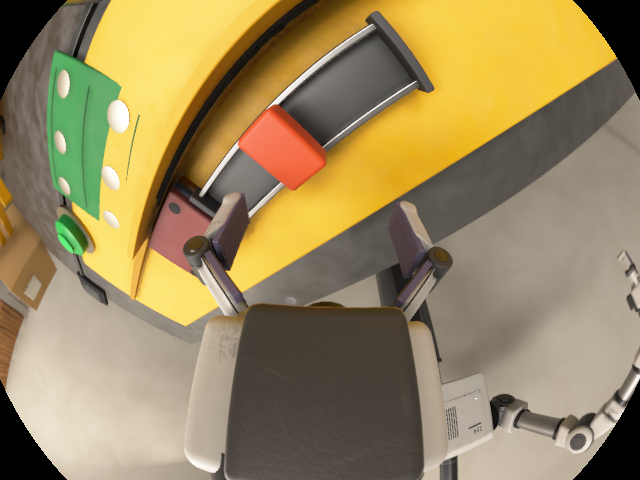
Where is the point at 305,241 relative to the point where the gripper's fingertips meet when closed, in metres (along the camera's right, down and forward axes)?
(-0.019, 0.021, 0.133)

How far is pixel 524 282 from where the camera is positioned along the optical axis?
0.757 meters

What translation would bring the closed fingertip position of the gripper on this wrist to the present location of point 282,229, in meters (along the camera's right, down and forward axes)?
(-0.046, 0.007, 0.119)

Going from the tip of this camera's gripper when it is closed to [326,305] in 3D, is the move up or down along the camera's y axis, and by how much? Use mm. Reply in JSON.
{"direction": "down", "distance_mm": 32}

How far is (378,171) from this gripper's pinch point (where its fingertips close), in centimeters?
9.8

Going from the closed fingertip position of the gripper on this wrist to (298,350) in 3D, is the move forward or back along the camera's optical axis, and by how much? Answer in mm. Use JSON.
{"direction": "back", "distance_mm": 104}

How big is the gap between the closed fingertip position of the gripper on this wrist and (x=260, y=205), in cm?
8.9

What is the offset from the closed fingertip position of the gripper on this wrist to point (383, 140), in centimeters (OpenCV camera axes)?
(5.8, -7.2, 3.8)

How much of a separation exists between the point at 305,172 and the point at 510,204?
63.09 inches

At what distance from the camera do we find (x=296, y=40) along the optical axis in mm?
110

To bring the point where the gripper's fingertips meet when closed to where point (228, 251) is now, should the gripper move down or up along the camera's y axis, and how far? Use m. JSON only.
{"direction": "down", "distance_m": 0.026}

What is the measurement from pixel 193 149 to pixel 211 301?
13.42 inches

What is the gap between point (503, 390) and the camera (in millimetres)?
551

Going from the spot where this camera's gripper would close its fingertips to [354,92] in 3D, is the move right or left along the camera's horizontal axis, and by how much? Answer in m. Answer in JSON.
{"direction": "right", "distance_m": 0.026}

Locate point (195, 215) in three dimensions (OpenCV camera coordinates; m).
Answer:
(-0.133, -0.026, 0.196)

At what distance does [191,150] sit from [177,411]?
2.236m

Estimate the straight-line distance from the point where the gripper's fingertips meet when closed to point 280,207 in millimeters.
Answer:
106

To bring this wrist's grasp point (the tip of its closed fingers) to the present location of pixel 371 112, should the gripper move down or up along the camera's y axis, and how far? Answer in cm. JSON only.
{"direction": "up", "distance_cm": 7.7}

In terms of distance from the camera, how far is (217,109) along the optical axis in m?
0.147

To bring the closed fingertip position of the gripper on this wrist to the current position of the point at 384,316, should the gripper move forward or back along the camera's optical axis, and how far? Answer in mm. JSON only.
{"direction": "back", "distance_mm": 99}
